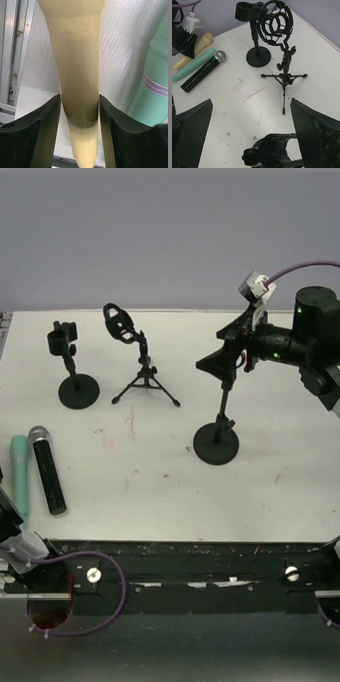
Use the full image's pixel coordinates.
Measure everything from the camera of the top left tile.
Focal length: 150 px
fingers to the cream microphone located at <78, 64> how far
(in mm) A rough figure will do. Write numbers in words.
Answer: Fifty-six millimetres.
